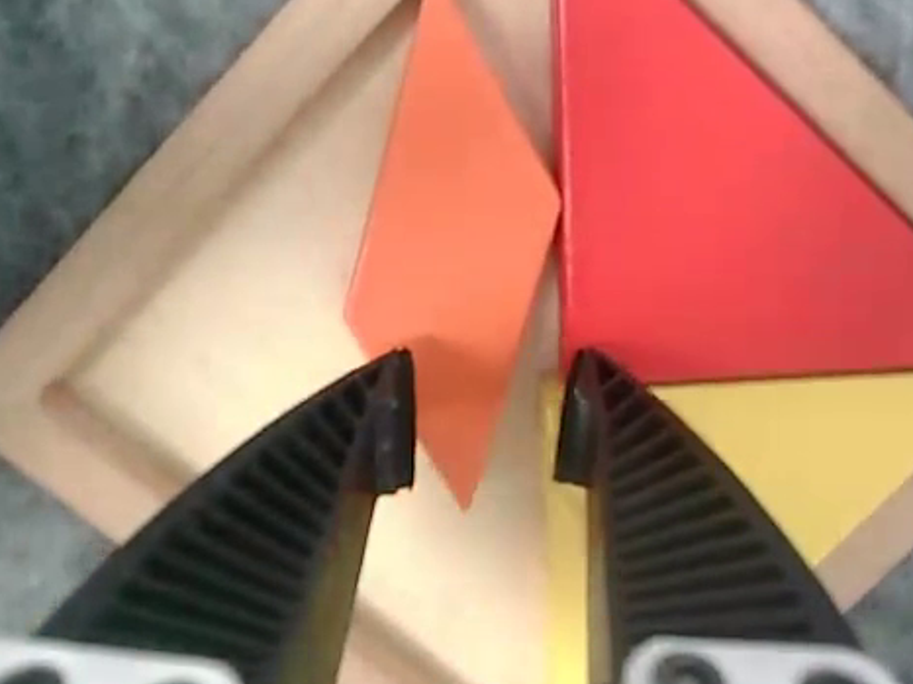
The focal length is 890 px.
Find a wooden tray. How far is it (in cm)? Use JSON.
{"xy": [187, 320], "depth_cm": 12.7}
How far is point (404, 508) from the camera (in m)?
0.135
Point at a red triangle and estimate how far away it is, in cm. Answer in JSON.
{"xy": [731, 251], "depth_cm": 12.6}
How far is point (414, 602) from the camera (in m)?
0.137
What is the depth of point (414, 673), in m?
0.136
